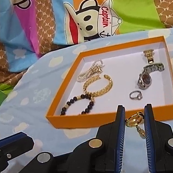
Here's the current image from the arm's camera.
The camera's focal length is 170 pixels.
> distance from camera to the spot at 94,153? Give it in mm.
Around 78 millimeters.
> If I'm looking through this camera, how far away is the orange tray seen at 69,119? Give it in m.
The depth is 0.258 meters.
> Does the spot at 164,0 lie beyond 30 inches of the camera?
no
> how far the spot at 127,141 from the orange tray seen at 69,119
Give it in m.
Estimated: 0.094 meters.
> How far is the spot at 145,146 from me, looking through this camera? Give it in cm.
The depth is 19.5 centimeters.
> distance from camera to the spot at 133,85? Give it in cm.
29.2 centimeters.
